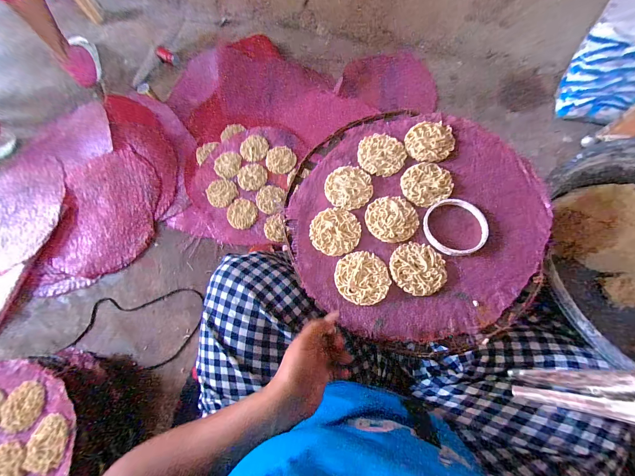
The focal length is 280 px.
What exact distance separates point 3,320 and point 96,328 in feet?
0.76

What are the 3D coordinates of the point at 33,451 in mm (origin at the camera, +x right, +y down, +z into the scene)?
(-441, 332, 429)

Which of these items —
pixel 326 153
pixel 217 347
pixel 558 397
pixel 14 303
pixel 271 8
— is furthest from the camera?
pixel 271 8

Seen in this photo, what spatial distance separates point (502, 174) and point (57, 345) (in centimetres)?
97.8

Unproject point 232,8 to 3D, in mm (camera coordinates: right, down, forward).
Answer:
(-291, -782, 941)

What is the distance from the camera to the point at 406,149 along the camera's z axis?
46.5 cm

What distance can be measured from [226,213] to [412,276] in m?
0.49

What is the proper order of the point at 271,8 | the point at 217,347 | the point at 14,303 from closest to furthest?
the point at 217,347 < the point at 14,303 < the point at 271,8

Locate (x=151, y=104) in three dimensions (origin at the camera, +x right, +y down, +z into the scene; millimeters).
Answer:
(-475, -382, 793)

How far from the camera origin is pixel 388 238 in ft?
1.36

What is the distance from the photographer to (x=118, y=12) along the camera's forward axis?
1.04m

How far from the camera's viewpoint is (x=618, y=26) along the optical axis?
54.9 cm

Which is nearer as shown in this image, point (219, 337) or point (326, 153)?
point (219, 337)

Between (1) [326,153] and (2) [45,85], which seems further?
(2) [45,85]

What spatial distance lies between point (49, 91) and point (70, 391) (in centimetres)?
86.7

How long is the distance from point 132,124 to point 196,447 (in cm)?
82.9

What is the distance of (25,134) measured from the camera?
2.493 feet

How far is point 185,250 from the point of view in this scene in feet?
2.24

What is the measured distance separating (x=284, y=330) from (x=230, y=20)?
1065 mm

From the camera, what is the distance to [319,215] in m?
0.44

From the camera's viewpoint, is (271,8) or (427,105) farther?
(271,8)

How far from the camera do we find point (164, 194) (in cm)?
73.6

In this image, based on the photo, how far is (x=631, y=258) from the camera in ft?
1.67
